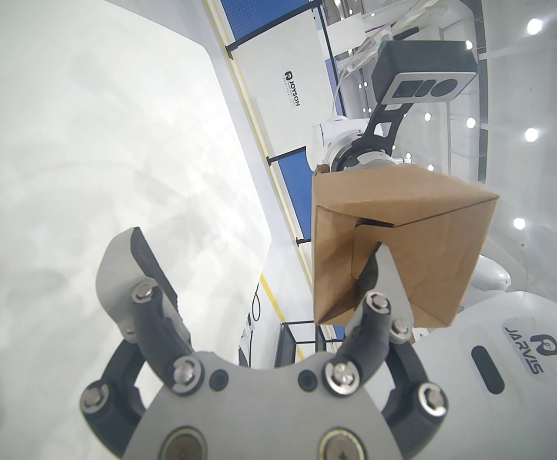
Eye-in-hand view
Query: If I'm looking through this camera, how far away is pixel 137,183?
(A) 176.2 cm
(B) 49.8 cm
(C) 93.7 cm
(D) 26.5 cm
Result: (D) 26.5 cm
Query: Compare pixel 325,98 with pixel 53,375: which one is closer to the camera?
(A) pixel 325,98
(B) pixel 53,375
Result: (B) pixel 53,375
Query: Give me the direct distance from pixel 325,98 to pixel 53,375.
(A) 85.7 cm
(B) 304.0 cm
(C) 161.4 cm
Result: (B) 304.0 cm
Query: How far back from the lens is pixel 225,32?
(A) 233.8 cm
(B) 122.6 cm
(C) 64.3 cm
Result: (A) 233.8 cm
Query: How far into the scene is pixel 153,33, counting from the camera?
(A) 56.5 cm
(B) 33.7 cm
Result: (B) 33.7 cm
Query: Depth comparison between pixel 461,399 and pixel 244,42: which is farther?
(A) pixel 461,399
(B) pixel 244,42
Result: (B) pixel 244,42
